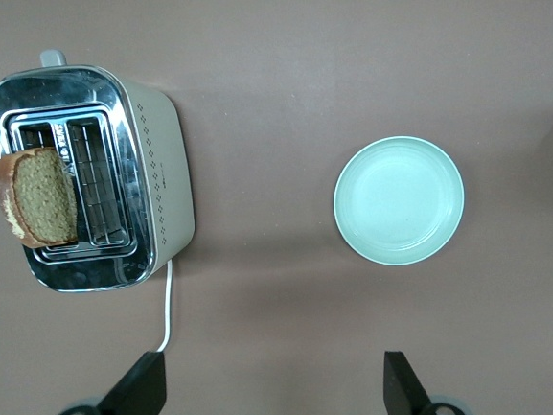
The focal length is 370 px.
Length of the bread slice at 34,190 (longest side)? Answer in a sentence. The object referred to as the bread slice at 34,190 is roughly 10 cm long.
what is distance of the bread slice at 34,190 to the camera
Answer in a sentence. The z-distance from the camera to the bread slice at 34,190 is 38 cm.
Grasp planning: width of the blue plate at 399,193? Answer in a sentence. The breadth of the blue plate at 399,193 is about 20 cm.
